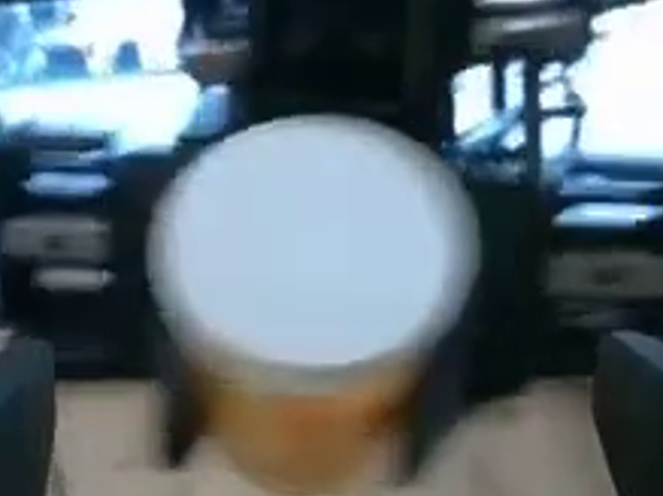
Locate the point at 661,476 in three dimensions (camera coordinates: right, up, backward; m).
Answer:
(0.031, -0.021, -0.096)

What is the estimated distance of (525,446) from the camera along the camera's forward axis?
0.60m

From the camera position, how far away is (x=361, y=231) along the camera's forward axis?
155 millimetres

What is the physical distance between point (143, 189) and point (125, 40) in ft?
14.16

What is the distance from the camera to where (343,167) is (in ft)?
0.52

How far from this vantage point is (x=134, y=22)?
4329 mm

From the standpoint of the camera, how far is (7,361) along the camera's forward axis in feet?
0.32

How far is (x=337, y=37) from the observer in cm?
25.9

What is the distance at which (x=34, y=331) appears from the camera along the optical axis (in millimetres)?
270

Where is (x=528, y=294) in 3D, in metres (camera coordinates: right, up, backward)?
(0.047, -0.011, -0.245)

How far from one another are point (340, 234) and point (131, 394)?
1.897ft

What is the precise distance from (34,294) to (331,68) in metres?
0.10

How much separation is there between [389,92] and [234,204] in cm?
11.9

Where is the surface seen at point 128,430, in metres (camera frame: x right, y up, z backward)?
(-0.138, -0.123, -0.654)

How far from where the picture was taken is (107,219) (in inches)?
9.71

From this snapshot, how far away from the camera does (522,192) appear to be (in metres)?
0.24
